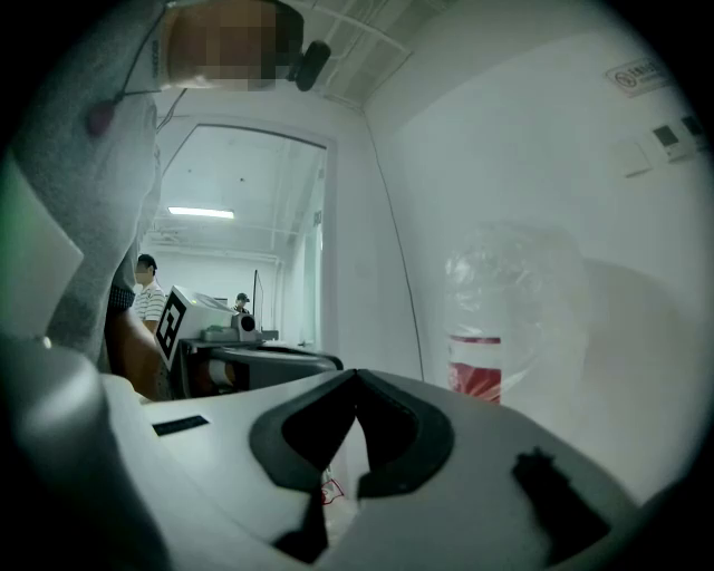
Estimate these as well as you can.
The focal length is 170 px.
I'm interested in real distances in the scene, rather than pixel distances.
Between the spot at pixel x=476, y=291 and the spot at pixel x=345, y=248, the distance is 26.0 in.
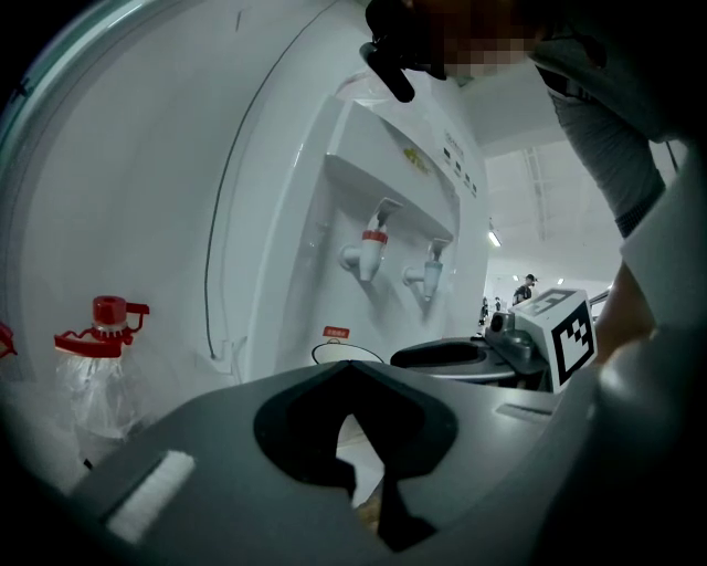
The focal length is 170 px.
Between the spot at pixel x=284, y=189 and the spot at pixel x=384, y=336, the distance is 8.9 in.
